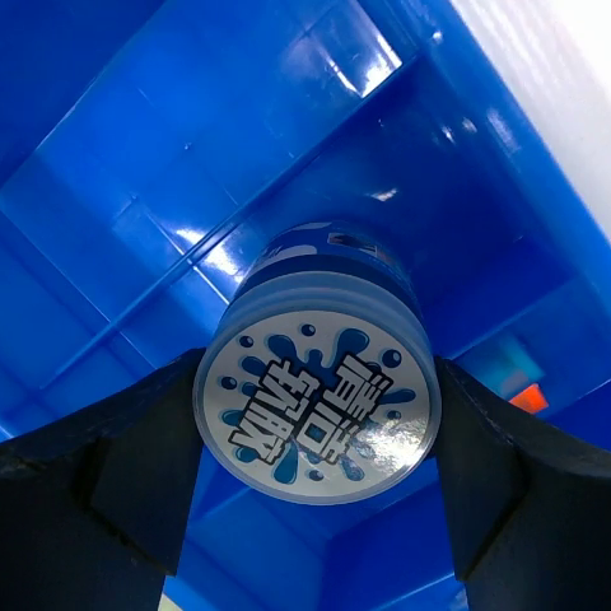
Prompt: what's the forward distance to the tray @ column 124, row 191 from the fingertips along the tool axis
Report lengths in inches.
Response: About 3.8in.

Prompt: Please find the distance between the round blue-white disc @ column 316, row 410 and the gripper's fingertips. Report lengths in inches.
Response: About 0.9in.

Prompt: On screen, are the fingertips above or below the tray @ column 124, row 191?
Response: Below.

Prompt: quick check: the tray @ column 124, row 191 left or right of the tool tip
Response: Left.

